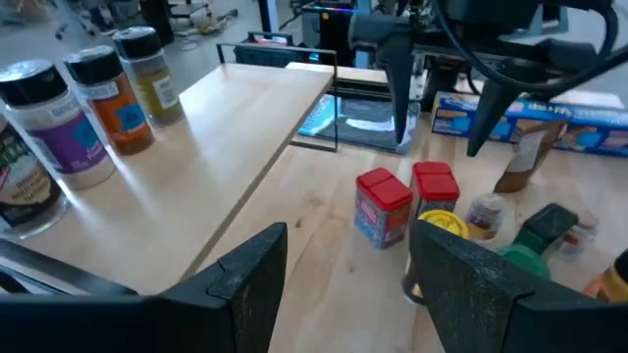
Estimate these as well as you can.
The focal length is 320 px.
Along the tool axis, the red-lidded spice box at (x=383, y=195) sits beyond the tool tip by 247 mm.
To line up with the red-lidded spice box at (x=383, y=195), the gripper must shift right.
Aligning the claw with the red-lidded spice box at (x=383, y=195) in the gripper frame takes 67 mm to the right and 90 mm down.
